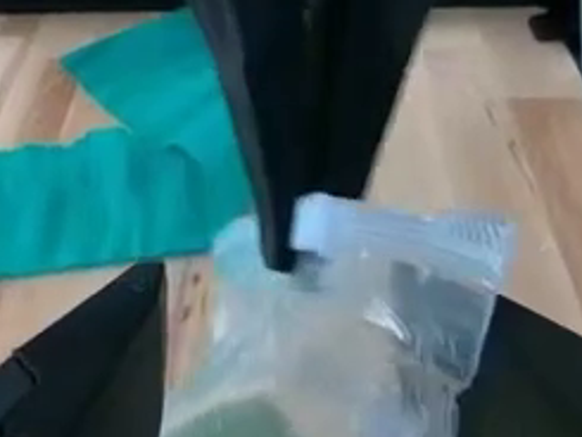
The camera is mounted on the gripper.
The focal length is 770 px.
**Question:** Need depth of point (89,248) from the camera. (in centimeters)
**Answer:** 37.8

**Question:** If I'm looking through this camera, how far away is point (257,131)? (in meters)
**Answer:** 0.124

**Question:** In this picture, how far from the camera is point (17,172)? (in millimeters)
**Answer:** 416

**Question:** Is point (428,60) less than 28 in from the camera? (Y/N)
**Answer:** Y

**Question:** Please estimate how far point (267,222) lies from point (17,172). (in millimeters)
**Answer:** 325

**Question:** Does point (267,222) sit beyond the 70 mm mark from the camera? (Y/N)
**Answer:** Y

